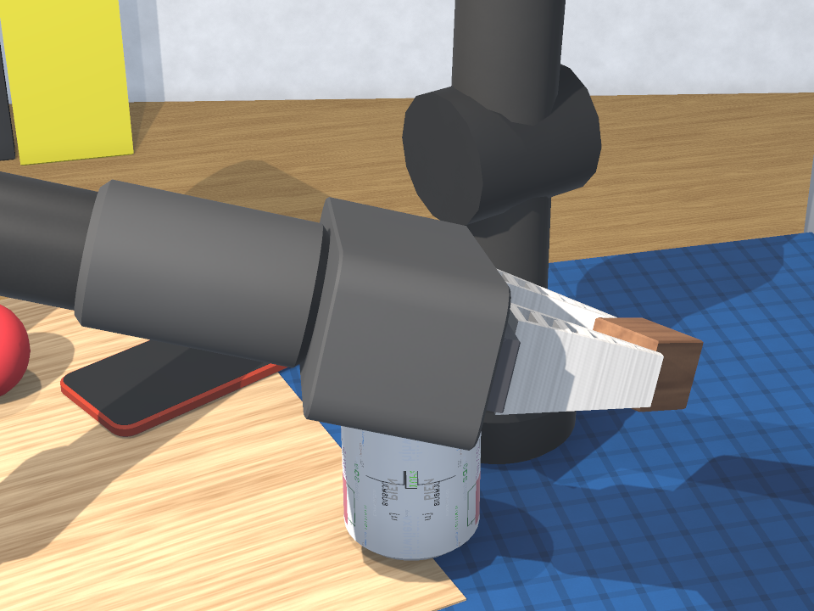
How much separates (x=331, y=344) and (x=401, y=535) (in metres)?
0.371

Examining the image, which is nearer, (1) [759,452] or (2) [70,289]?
(2) [70,289]

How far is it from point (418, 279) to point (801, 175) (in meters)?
2.699

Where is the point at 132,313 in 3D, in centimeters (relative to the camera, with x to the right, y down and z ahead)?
(-8.7, 0.3, 51.6)

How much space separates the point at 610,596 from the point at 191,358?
322mm

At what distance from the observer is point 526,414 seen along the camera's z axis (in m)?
0.912

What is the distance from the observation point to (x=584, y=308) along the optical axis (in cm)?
57.2

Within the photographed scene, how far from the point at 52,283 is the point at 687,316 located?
630 mm

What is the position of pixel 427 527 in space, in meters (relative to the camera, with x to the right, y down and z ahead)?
(0.011, 0.114, 0.834)

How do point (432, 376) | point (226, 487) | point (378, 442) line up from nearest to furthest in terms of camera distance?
point (432, 376) < point (378, 442) < point (226, 487)

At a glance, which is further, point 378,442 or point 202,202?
point 378,442

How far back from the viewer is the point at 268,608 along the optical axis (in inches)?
32.26

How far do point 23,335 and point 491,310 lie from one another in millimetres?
555

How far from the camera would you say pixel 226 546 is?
863mm

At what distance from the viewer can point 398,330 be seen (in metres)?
0.482

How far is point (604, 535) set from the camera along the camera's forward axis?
0.871m

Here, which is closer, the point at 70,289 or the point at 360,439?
the point at 70,289

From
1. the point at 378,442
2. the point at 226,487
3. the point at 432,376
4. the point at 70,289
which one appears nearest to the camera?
the point at 432,376

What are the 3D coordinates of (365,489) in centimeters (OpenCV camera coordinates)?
(-2.1, 9.4, 83.1)

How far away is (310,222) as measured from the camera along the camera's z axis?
0.535 metres

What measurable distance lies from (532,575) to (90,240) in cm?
40.5

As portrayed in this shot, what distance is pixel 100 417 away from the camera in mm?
959

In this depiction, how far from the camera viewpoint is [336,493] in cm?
90.3
